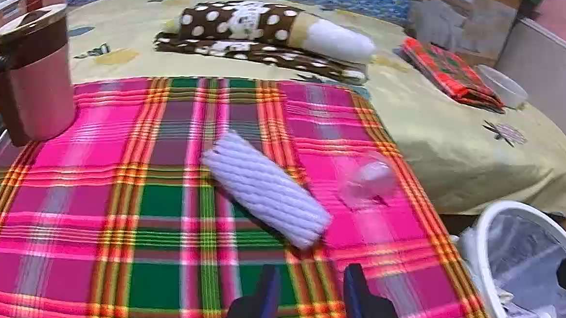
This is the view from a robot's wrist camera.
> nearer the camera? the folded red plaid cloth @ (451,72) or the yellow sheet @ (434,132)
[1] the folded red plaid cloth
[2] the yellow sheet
[2] the yellow sheet
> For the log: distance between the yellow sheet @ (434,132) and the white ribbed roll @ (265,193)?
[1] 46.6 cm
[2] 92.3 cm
[1] 46.6 cm
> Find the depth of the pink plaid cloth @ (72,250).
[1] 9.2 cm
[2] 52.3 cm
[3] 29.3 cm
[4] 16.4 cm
[4] 16.4 cm
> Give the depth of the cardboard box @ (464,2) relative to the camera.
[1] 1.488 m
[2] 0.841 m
[2] 0.841 m
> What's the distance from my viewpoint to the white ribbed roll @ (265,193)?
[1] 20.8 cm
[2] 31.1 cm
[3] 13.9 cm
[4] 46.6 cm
[1] 20.8 cm
